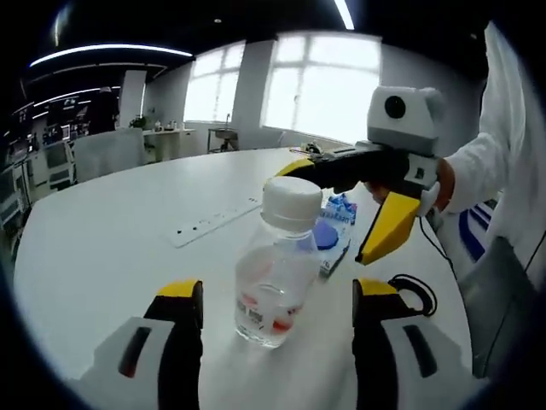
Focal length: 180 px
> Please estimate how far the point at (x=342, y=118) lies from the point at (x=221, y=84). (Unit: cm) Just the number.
247.1
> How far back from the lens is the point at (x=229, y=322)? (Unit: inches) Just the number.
6.8
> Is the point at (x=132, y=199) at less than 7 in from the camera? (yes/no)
no
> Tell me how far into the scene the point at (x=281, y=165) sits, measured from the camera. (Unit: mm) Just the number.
962
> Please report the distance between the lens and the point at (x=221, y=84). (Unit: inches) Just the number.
114.7
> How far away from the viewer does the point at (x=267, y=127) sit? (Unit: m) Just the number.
2.683
